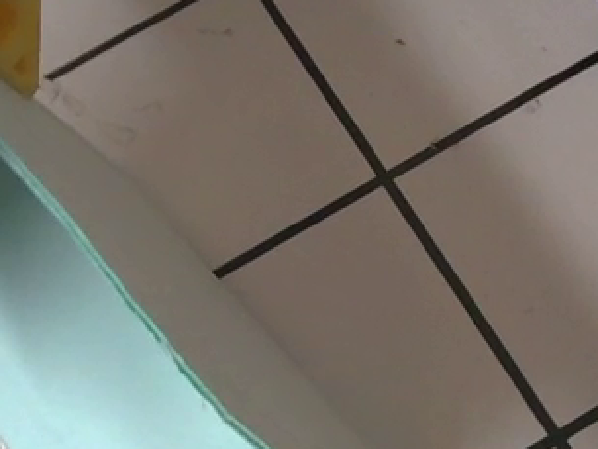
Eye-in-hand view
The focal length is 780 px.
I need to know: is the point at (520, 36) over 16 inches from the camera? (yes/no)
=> no
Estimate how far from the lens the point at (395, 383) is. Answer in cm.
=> 23.6 centimeters
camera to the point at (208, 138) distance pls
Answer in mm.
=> 275 millimeters
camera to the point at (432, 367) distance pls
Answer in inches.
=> 9.3 inches
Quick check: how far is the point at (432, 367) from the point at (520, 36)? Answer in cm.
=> 12.2 centimeters
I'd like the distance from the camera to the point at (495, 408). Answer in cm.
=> 22.9 centimeters
